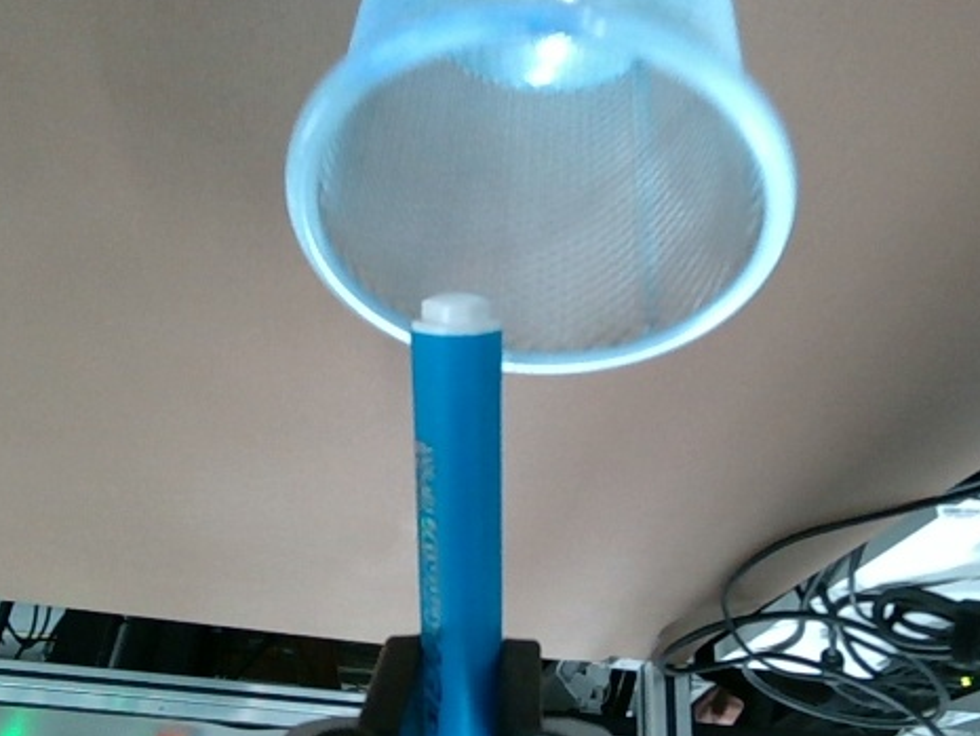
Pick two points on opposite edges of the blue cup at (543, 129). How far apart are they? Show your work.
Real size ≈ 7.7 cm
Edges: (296, 129), (782, 129)
Size in the image = 782 − 296 = 486 px
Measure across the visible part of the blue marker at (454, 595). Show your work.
Real size ≈ 1.5 cm
Edges: (420, 595), (502, 595)
Size in the image = 502 − 420 = 82 px
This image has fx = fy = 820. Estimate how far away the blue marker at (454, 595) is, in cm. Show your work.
Distance = focal length × real size ÷ size in the image = 820 × 1.5 ÷ 82 = 15.0 cm
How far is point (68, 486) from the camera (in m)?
0.484
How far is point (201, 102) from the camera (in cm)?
24.0
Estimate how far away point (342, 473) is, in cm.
45.1
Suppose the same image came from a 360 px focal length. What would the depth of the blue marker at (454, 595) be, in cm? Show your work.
Distance = focal length × real size ÷ size in the image = 360 × 1.5 ÷ 82 = 6.6 cm
